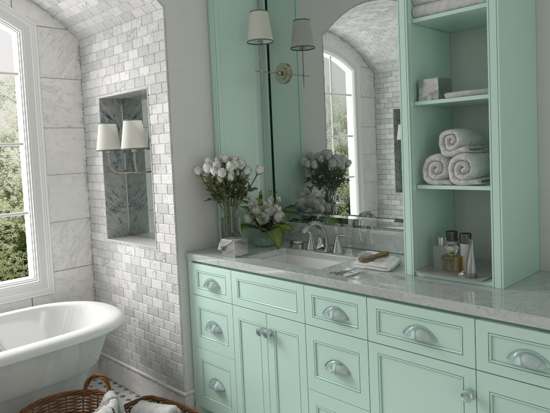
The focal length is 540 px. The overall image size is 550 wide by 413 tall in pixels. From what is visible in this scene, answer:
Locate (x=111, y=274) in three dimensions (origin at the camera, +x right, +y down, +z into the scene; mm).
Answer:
(-1276, 528, 4242)

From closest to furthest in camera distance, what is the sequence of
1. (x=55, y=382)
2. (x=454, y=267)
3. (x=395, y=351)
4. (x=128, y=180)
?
(x=395, y=351)
(x=55, y=382)
(x=128, y=180)
(x=454, y=267)

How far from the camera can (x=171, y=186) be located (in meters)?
3.54

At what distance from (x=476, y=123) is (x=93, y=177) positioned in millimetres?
2911

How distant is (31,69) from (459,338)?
3501 millimetres

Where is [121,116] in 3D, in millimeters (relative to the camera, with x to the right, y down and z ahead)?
(-1215, -718, 4252)

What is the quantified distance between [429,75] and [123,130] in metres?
2.07

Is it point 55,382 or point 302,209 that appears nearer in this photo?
point 55,382

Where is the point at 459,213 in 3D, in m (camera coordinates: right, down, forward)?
(1.02, 0.04, 2.98)

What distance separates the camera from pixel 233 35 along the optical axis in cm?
375

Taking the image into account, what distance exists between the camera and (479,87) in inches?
111

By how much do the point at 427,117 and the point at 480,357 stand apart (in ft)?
3.93

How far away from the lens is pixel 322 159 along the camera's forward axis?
3.63 meters

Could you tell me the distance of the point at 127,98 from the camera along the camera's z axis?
4166 millimetres

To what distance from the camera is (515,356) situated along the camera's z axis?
6.89 ft

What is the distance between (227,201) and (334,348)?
1.21 m

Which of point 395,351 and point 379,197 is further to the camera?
point 379,197

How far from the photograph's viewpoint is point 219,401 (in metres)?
3.53

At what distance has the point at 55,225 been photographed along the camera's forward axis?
4.21 meters

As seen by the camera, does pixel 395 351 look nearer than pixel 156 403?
Yes

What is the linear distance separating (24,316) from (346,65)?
9.15 feet

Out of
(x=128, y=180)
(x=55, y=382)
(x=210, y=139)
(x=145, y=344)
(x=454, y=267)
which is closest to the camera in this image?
(x=55, y=382)

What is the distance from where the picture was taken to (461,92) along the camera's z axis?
2.48 metres
